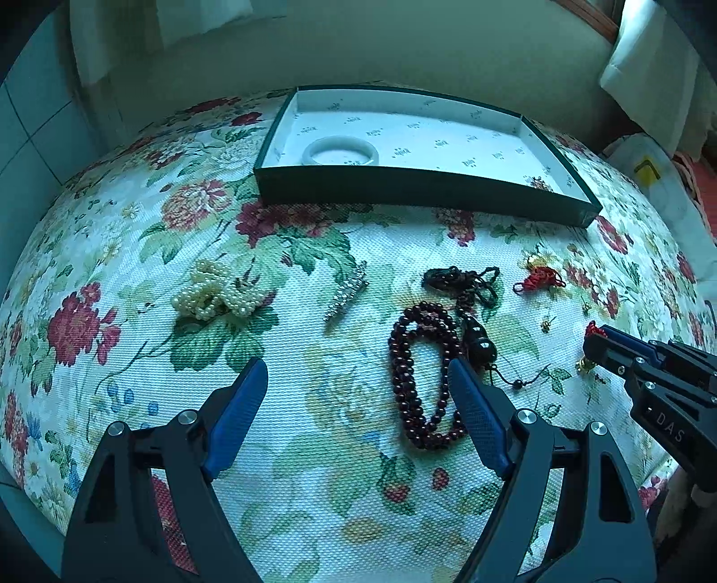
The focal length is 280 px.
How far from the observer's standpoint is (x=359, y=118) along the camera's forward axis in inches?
11.65

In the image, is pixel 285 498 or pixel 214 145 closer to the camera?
pixel 285 498

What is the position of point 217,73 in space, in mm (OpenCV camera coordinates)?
(-291, -448, 382)

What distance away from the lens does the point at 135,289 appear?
0.516ft

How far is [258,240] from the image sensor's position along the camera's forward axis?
0.606ft

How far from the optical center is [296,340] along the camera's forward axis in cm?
14.8

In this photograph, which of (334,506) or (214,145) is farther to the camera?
(214,145)

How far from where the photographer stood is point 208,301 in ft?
0.48

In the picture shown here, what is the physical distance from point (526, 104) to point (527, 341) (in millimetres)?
676

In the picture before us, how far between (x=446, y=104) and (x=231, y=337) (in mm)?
379

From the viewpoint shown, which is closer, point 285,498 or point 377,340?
point 285,498

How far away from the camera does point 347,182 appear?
7.40 inches

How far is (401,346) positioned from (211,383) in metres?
0.10

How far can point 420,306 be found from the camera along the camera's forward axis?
0.14 meters

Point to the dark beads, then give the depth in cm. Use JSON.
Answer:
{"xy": [421, 372], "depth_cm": 14.3}

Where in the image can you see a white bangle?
(341,151)

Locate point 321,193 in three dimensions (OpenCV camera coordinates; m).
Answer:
(-0.027, -0.072, 0.197)

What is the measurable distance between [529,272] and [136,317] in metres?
0.29

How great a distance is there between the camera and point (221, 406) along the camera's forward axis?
0.257ft
